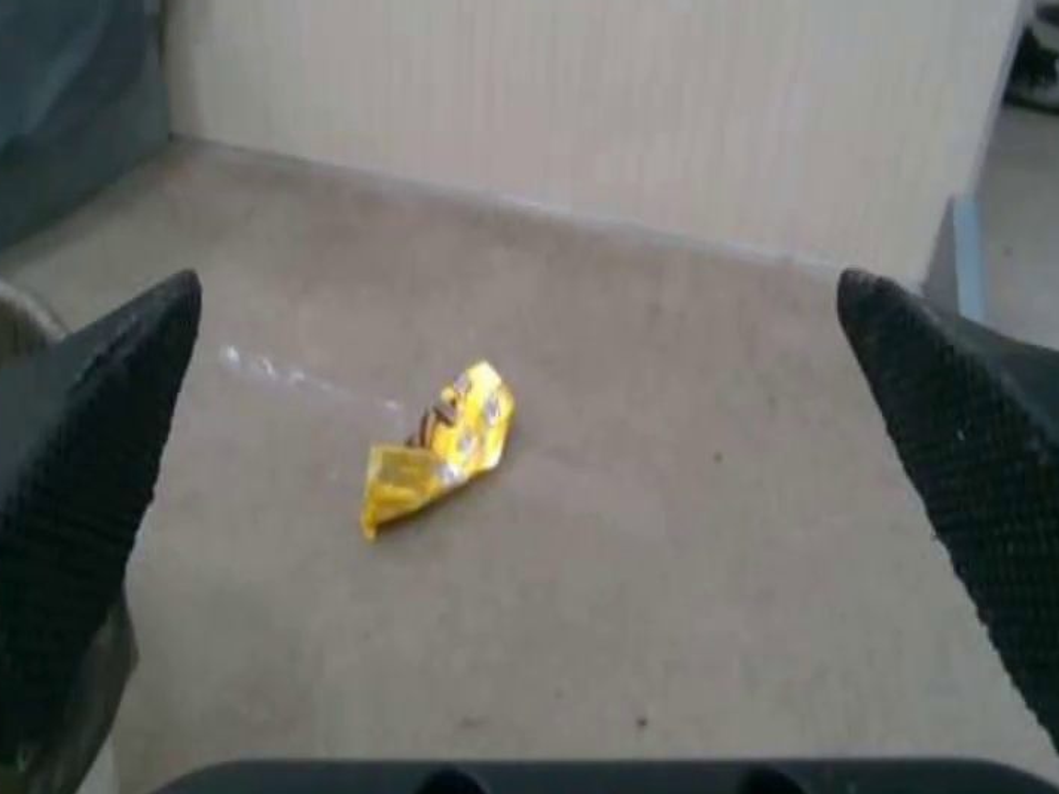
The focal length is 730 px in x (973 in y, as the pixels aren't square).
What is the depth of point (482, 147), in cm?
113.8
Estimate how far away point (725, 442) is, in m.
0.756
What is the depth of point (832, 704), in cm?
54.1
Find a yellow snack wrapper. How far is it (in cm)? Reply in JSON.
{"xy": [461, 436], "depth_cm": 70.8}
